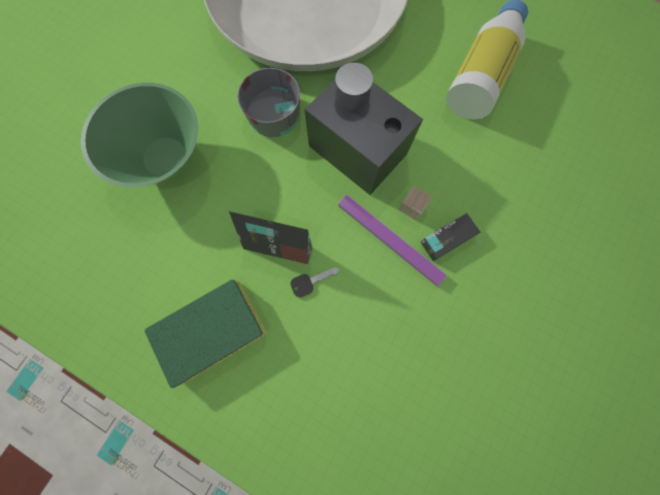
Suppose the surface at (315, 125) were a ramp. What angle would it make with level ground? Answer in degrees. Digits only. 89
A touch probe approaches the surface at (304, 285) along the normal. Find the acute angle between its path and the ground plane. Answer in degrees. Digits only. 90
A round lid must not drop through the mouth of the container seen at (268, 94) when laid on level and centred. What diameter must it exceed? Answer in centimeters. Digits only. 6.2
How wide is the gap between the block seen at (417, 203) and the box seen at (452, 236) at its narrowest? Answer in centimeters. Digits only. 2.1
